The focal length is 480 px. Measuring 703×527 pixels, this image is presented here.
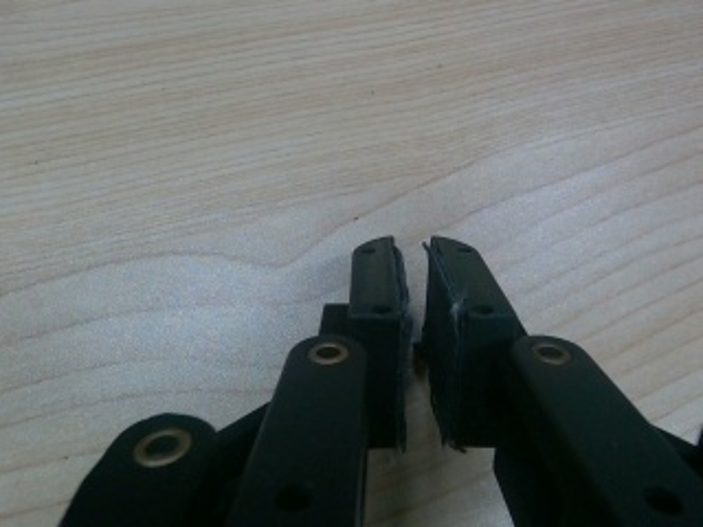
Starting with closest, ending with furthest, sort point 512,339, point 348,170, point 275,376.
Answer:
point 512,339 → point 275,376 → point 348,170

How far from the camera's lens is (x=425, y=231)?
0.12 metres

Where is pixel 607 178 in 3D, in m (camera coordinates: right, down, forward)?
(0.069, -0.023, 0.126)

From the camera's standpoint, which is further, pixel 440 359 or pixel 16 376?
pixel 16 376

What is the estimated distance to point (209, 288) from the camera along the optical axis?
0.11 metres

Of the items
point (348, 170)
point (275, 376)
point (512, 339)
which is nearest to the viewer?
point (512, 339)

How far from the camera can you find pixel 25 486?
0.10 meters

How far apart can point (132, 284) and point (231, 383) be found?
0.114ft

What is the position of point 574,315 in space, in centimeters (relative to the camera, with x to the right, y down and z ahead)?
(5.2, 1.2, 11.0)

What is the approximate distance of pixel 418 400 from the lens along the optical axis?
92 mm

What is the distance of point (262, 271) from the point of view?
0.12m

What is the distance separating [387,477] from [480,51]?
124 millimetres

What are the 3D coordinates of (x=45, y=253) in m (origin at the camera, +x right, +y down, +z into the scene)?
(-0.075, -0.002, 0.117)

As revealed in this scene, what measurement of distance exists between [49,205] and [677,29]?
0.639 feet

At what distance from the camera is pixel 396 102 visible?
0.14 metres

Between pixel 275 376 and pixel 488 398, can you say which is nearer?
pixel 488 398

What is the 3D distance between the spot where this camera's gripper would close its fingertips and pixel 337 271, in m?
0.02

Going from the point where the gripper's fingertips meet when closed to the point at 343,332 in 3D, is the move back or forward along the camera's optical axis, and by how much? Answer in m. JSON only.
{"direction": "back", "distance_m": 0.028}

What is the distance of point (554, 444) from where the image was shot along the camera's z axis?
0.05 metres

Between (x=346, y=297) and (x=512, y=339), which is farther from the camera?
(x=346, y=297)

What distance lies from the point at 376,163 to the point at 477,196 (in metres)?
0.03

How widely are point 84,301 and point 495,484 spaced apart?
99mm

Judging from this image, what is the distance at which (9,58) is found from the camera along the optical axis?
144 millimetres

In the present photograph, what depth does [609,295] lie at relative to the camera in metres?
0.11

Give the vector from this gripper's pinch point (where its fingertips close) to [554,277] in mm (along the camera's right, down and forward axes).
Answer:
(35, -3, 2)

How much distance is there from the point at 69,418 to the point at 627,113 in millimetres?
163

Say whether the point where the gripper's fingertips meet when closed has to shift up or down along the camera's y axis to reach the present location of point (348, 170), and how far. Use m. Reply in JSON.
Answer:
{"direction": "up", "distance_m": 0.031}
